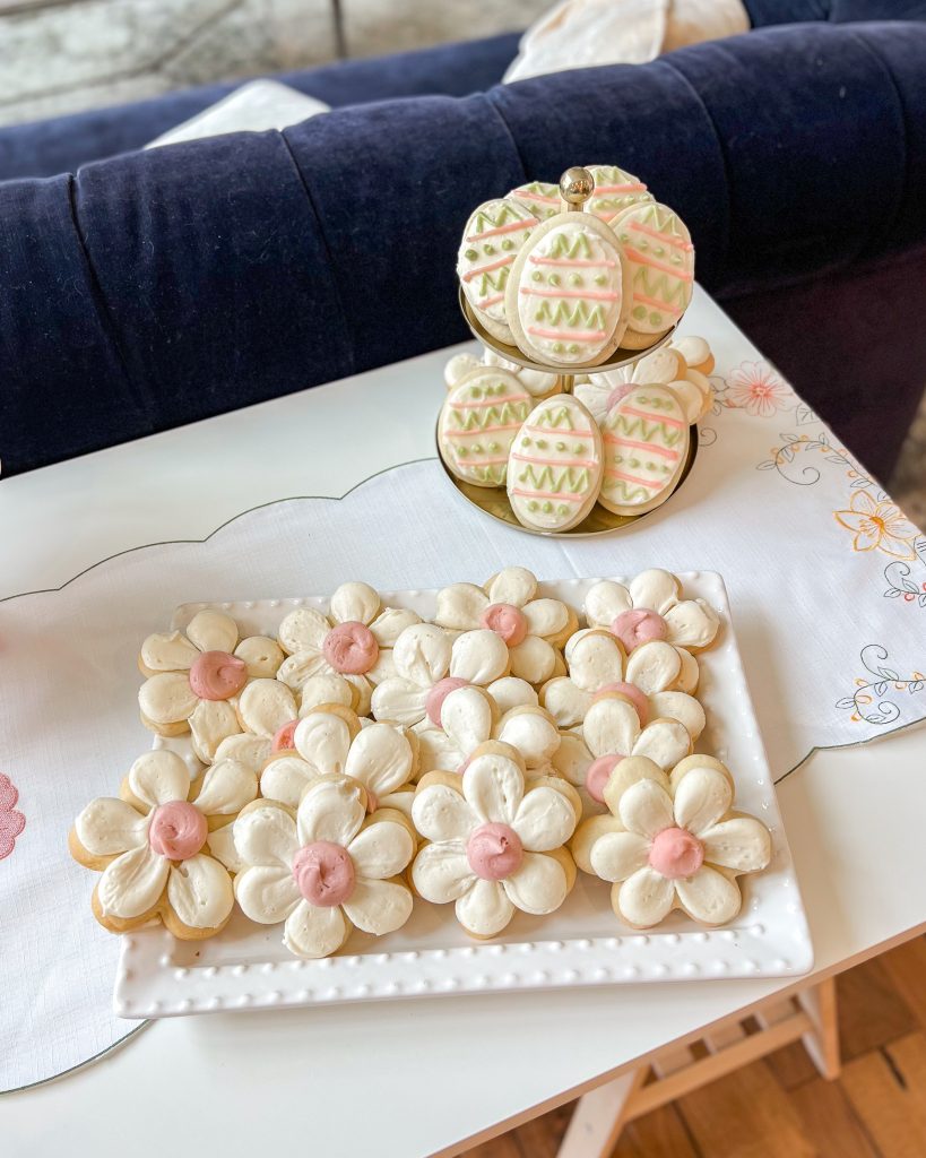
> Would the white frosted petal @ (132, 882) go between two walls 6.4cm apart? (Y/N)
Y.
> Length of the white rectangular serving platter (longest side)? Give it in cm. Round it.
33cm.
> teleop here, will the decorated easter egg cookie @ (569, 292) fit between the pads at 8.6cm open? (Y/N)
Y.
